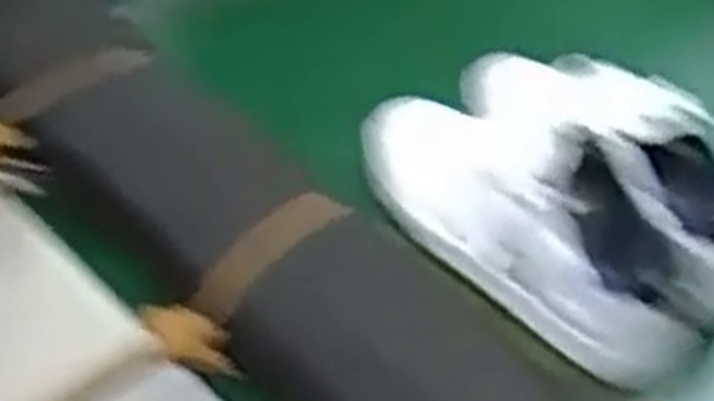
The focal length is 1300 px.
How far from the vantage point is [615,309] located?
89.2 cm

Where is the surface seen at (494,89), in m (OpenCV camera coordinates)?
(0.109, -0.089, 1.054)

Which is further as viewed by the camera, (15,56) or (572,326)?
(15,56)

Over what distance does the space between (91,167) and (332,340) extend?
229mm

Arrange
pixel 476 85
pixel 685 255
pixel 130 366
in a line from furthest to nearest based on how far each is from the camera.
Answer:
1. pixel 476 85
2. pixel 685 255
3. pixel 130 366

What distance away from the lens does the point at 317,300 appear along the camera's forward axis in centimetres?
101.7

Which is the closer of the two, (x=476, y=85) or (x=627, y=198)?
(x=627, y=198)

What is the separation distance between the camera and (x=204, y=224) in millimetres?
999

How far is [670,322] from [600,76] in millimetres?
194

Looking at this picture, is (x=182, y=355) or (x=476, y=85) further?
(x=476, y=85)

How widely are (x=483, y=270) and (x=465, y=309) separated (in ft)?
0.261

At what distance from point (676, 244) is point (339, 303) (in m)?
0.255

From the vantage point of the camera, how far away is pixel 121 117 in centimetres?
99.2

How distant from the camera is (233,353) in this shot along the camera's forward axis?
87.2cm

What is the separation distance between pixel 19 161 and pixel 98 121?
6.8cm

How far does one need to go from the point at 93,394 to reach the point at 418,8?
0.606m

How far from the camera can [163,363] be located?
0.839m

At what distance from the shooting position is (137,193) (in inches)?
39.19

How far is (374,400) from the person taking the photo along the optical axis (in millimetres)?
993

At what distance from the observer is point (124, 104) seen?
0.994 metres

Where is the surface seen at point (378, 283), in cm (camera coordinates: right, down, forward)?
(1.6, 6.4, 101.3)

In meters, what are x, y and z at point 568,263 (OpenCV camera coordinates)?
(0.143, 0.043, 0.900)

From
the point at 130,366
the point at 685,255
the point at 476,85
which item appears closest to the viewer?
the point at 130,366
